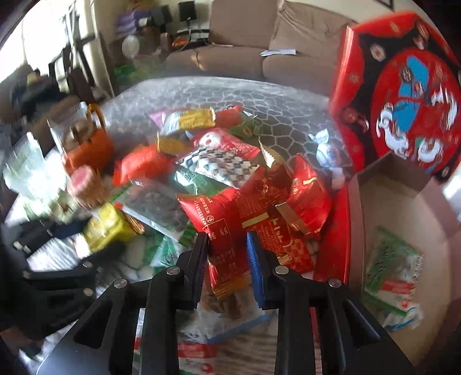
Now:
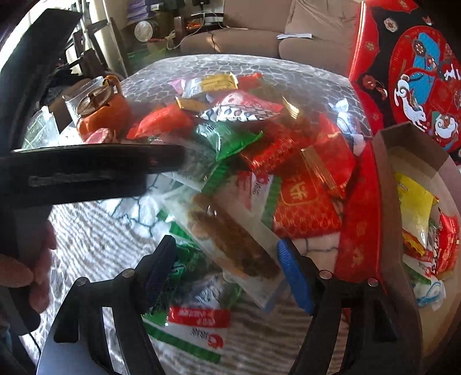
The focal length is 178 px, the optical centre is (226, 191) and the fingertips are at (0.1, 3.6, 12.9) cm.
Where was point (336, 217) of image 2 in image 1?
[309, 259]
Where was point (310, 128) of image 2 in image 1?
[286, 173]
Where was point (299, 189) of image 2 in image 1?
[274, 235]
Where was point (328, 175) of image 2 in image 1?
[302, 225]
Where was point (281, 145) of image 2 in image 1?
[256, 197]
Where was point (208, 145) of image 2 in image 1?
[185, 194]
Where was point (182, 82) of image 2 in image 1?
[162, 116]
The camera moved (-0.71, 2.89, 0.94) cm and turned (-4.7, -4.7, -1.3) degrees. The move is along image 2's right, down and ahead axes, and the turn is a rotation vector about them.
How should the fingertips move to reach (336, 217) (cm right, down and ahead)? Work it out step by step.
Match in image 1: (309, 259)
Lens distortion: too large to triangulate
Estimated depth ≈ 12.4 cm
Right of the camera ≈ 9.0 cm
Down from the camera ≈ 2.1 cm
From the fingertips = (right, down, depth) − fingertips = (9.0, 2.1, 12.4) − (0.1, 3.6, 12.9) = (8.9, -1.5, -0.5) cm
Would closing now pinch that exact spot? no
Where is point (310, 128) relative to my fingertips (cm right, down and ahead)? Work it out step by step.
Match in image 1: (286, 173)
Lens distortion: too large to triangulate
Estimated depth ≈ 13.7 cm
Right of the camera ≈ 7.4 cm
Down from the camera ≈ -5.5 cm
From the fingertips = (right, down, depth) − fingertips = (7.4, -5.5, 13.7) − (0.1, 3.6, 12.9) = (7.3, -9.1, 0.8) cm
Would closing now pinch that exact spot? no
